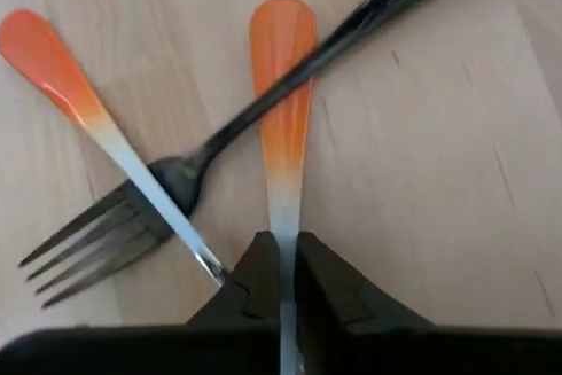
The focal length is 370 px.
### From the camera's view, to reach the orange-tipped utensil near 283,21, which way must the dark fork near 133,227 travel horizontally?
Right.

### is the orange-tipped utensil near 283,21 left or right of the orange handle near 31,48 in this picture?
Right.

### On screen, must the dark fork near 133,227 move down or up to reach the orange-tipped utensil near 283,21?
Up.

### Hey, quick question: would the orange handle near 31,48 be narrow enough for the gripper if the fingers open to 4 cm?
Yes.

### In the image, does the dark fork near 133,227 appear up or down from the orange handle near 31,48?
Down.

